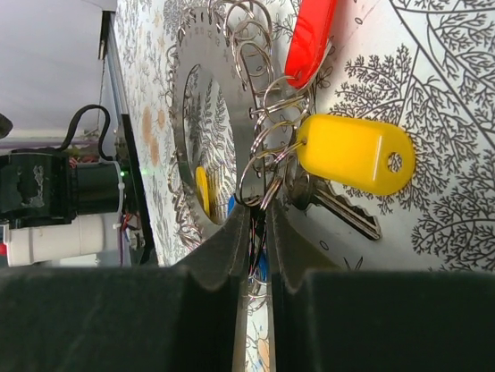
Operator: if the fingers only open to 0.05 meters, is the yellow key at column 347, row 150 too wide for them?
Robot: no
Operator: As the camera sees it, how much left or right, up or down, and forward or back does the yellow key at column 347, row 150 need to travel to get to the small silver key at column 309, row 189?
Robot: left 0.009 meters / down 0.014 meters / forward 0.025 meters
